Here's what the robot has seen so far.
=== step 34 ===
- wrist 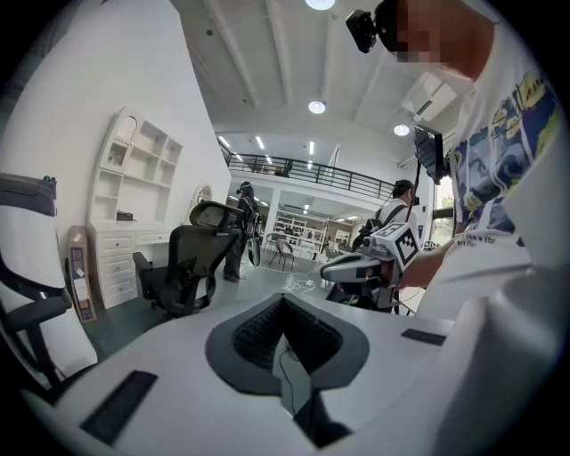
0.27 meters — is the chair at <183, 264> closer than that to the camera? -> No.
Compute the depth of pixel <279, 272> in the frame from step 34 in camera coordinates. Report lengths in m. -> Around 2.90 meters.
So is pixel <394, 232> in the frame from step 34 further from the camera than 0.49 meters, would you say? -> No.
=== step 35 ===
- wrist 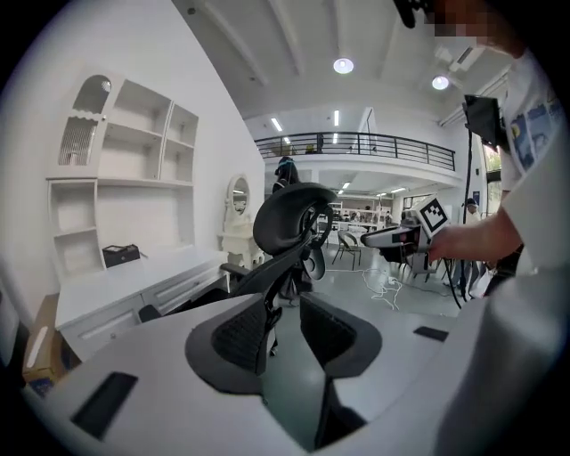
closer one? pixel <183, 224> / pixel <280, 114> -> Pixel <183, 224>.
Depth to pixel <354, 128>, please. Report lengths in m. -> Around 4.98 meters.
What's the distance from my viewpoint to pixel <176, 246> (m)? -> Around 0.91 meters.
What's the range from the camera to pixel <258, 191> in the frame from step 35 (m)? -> Around 2.48 meters.
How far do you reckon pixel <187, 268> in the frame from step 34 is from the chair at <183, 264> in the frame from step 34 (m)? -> Around 0.07 meters.
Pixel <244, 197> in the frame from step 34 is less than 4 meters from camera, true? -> Yes.
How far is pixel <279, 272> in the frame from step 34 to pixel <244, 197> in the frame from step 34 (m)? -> Around 1.81 meters.
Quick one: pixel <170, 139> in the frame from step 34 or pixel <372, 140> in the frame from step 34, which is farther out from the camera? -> Pixel <372, 140> in the frame from step 34.
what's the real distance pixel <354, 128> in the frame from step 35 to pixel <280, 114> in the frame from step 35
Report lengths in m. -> Around 3.44 meters.
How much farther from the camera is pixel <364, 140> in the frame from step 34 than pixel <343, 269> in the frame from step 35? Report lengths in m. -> 2.29 meters.
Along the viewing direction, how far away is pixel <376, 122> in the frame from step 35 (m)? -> Around 3.51 meters.
